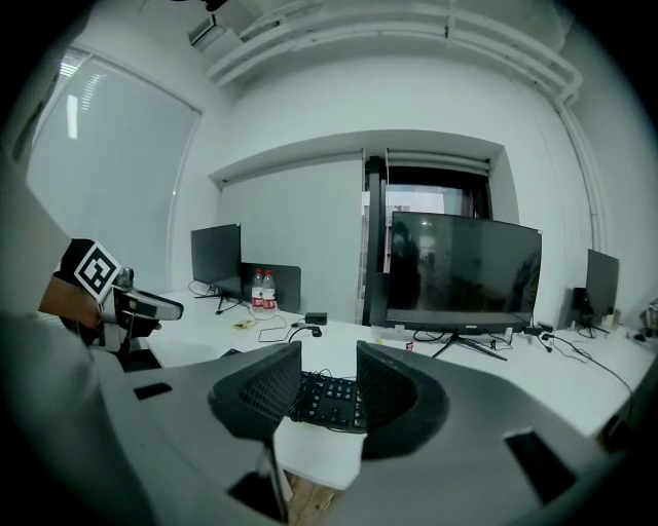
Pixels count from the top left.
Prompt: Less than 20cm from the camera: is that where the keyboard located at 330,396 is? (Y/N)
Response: N

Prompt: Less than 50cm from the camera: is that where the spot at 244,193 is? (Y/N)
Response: N

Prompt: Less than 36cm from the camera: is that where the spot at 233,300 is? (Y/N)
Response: N

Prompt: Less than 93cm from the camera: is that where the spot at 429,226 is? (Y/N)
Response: Y

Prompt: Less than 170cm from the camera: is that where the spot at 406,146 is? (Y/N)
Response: Y

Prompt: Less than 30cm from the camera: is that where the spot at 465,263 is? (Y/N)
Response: N

